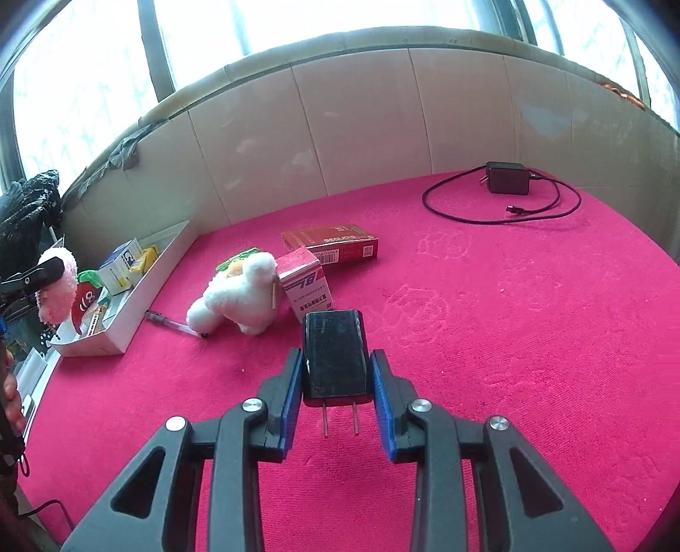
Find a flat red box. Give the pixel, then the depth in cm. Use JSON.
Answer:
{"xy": [331, 244], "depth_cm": 23.7}

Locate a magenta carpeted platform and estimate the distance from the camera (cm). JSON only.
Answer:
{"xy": [489, 319], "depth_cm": 16.9}

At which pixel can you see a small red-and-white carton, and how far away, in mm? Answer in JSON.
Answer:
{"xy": [306, 282], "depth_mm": 197}

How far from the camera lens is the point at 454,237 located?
0.849 ft

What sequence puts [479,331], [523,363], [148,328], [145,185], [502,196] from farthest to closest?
[145,185] > [502,196] > [148,328] > [479,331] > [523,363]

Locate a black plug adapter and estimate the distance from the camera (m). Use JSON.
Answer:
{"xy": [334, 355], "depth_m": 0.110}

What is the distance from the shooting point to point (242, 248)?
37.0 cm

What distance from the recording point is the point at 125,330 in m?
0.250

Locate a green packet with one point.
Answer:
(238,256)

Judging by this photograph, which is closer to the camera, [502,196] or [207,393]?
[207,393]

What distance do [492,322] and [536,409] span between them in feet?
0.245

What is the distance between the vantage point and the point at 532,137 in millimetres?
357

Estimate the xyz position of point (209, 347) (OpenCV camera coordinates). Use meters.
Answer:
(-0.119, 0.055, 0.222)

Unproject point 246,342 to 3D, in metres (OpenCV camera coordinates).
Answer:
(-0.078, 0.047, 0.215)

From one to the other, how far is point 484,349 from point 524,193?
0.956 ft

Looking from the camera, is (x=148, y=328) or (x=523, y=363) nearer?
(x=523, y=363)

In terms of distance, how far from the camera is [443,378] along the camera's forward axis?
146 millimetres

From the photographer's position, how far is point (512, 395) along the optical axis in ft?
0.395

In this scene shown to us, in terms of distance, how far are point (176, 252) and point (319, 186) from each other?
27.8cm

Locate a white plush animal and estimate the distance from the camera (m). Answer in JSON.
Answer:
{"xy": [239, 297], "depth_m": 0.185}

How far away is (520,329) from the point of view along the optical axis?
0.500ft

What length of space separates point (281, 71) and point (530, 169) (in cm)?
49.7

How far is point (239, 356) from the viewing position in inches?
8.05
